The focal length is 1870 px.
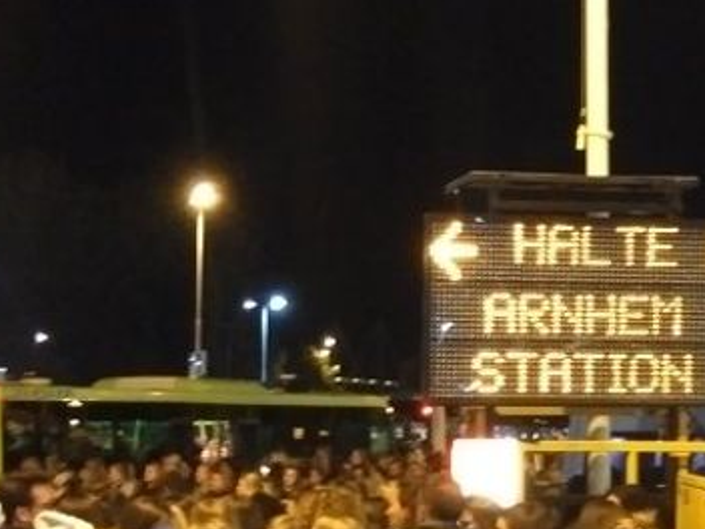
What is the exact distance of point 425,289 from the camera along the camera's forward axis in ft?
34.6

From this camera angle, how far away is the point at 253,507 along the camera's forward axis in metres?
12.4

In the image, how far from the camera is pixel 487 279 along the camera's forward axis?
418 inches

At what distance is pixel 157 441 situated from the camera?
31.1 m

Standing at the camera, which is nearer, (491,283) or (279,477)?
(491,283)

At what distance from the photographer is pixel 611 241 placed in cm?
1074

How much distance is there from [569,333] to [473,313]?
1.91 ft

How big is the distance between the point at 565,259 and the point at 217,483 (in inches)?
243

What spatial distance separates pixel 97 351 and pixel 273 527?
4332 cm

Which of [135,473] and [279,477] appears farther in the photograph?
[135,473]

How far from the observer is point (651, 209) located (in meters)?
11.1

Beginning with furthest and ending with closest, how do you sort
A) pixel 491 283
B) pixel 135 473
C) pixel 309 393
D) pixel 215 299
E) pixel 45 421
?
pixel 215 299 → pixel 309 393 → pixel 45 421 → pixel 135 473 → pixel 491 283

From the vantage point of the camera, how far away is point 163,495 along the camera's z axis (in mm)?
14744

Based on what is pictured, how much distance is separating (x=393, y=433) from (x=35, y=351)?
1881 centimetres

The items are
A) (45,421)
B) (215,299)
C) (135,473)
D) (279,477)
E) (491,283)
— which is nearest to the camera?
(491,283)

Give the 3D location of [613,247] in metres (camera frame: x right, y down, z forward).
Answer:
(1.52, -0.10, 10.75)

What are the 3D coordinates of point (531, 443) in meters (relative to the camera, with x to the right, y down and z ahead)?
(1.06, 1.06, 11.00)

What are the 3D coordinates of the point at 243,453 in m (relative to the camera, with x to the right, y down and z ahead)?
(-1.87, 3.26, 32.30)

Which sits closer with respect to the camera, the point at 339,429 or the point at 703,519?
the point at 703,519

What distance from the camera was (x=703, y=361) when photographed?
1079 cm

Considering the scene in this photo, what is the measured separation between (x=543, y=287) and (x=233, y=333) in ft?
195

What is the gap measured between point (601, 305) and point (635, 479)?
3.08 m

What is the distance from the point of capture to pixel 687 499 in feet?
37.8
